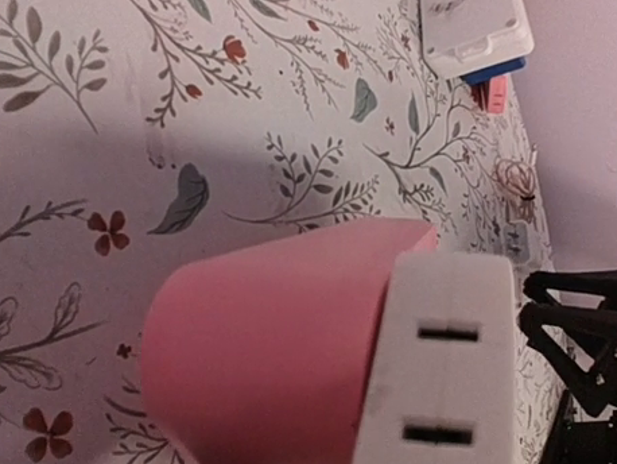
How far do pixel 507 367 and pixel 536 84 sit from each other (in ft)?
2.215

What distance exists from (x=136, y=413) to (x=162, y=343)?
0.161 ft

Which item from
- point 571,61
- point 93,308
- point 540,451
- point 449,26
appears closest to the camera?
point 93,308

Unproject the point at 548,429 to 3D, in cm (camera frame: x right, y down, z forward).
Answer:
(27.7, 23.1, 45.0)

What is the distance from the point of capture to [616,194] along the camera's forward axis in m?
0.560

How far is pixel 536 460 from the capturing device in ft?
1.291

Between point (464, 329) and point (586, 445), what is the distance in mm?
521

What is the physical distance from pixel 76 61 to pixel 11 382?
86 millimetres

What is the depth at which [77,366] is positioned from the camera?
0.102 meters

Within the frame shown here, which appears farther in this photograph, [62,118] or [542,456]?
[542,456]

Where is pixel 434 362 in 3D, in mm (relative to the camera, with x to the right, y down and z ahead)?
(18, 19, 63)

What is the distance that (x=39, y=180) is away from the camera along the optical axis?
0.103 m

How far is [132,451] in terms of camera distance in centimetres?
10.7

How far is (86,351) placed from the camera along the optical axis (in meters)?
0.105

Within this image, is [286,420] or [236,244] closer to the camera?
[286,420]

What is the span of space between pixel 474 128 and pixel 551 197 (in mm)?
329

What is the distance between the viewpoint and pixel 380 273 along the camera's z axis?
0.079m

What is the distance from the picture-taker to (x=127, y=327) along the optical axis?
0.115 meters

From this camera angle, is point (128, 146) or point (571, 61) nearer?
point (128, 146)

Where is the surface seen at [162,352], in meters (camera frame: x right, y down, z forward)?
(-0.026, 0.021, 0.077)

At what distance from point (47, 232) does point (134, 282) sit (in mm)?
28

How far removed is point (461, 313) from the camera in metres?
0.069

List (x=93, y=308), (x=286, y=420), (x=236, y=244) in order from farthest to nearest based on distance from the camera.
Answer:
(x=236, y=244)
(x=93, y=308)
(x=286, y=420)
